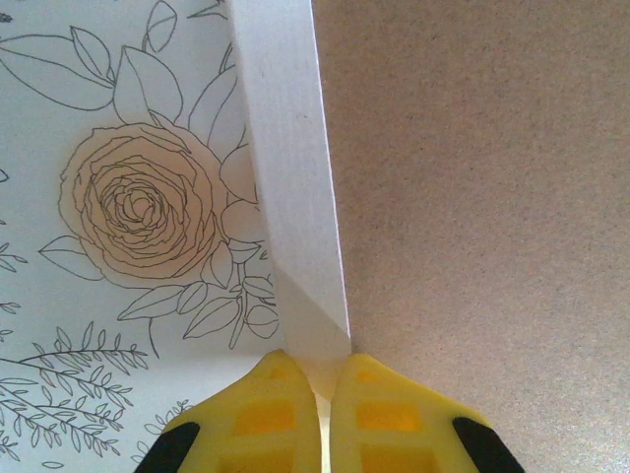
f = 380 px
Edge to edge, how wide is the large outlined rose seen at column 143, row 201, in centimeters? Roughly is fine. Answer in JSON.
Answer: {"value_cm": 4}
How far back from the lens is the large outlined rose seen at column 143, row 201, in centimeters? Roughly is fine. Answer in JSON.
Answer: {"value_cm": 9}
